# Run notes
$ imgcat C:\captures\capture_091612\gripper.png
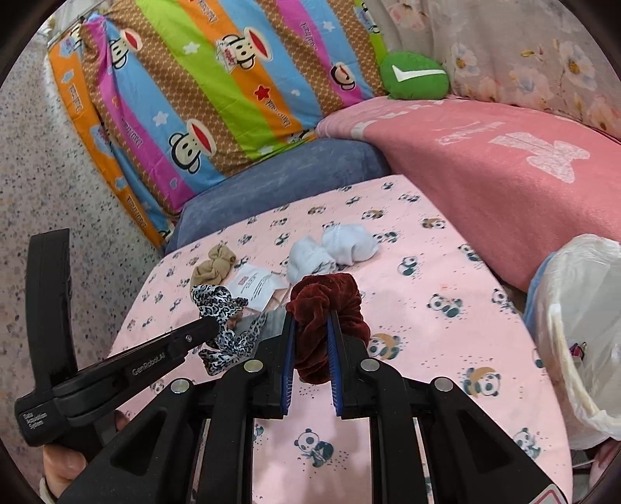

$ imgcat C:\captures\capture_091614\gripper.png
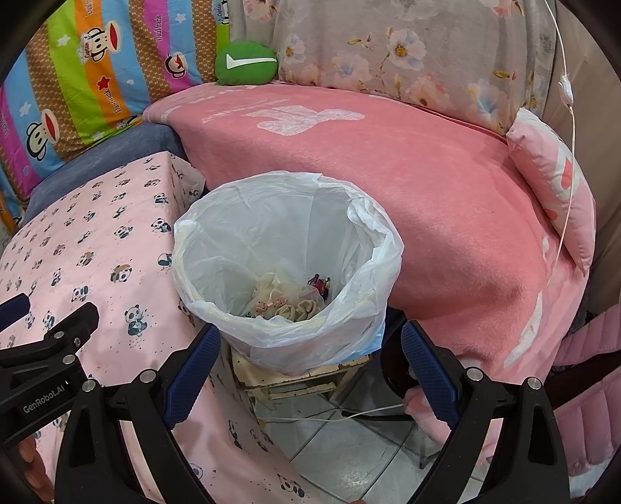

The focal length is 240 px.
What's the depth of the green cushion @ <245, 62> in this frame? The camera is 91.3 cm from the green cushion @ <245, 62>.
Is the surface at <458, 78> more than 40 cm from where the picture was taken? Yes.
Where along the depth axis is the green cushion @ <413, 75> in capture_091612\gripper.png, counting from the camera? Somewhere near 83.7 cm.
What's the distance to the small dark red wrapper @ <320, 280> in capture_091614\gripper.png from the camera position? 45.0 cm, roughly.
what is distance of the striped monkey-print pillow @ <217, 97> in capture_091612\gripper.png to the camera It's 72.5 cm away.
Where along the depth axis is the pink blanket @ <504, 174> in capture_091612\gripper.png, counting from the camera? Somewhere near 30.0 cm.
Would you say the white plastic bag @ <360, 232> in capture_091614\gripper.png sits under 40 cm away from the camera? Yes.
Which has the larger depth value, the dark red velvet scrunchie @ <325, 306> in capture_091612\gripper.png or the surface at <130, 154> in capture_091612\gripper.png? The surface at <130, 154> in capture_091612\gripper.png is the farther one.
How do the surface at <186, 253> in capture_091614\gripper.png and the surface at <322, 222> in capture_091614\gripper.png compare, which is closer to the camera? The closer one is the surface at <186, 253> in capture_091614\gripper.png.
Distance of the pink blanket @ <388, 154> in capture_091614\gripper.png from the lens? Looks like 37.2 cm.
